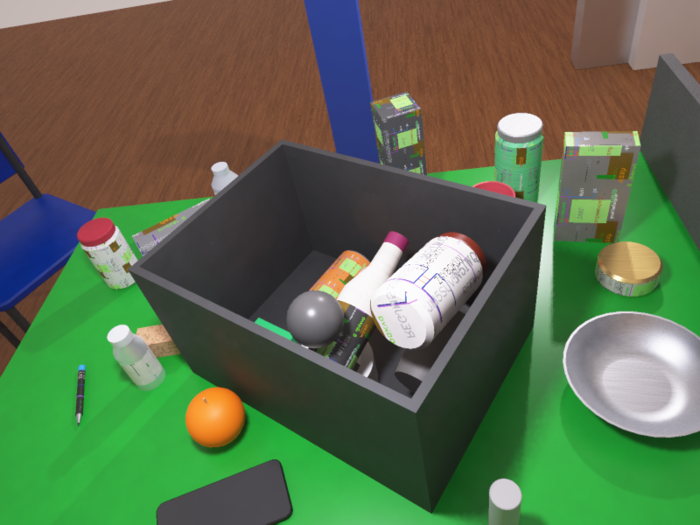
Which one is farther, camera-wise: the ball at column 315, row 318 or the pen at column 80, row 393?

pen

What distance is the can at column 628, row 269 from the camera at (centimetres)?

77.6

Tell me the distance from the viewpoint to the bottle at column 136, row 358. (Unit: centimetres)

76.0

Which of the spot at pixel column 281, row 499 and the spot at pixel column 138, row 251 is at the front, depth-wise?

spot at pixel column 281, row 499

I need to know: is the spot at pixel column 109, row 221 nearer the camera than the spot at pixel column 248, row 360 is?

no

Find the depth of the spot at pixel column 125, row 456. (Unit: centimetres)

73.6

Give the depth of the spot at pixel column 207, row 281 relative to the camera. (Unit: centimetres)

77.1

